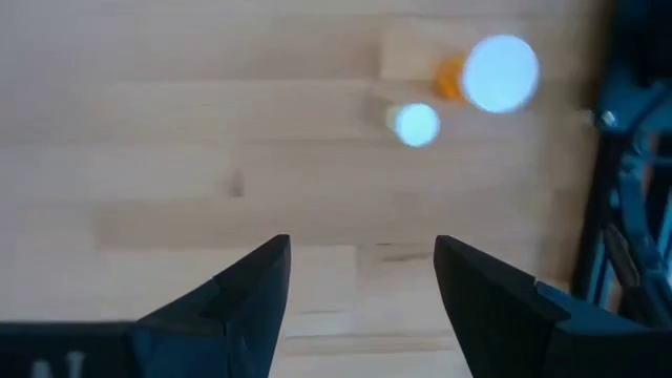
axial distance tip to the orange bottle at (x=494, y=72):
118 mm
the orange bottle at (x=494, y=72) lateral position vs fingertips:
right 84 mm
wrist frame vert delta from the gripper's centerline to the orange bottle at (x=494, y=72):
up 49 mm
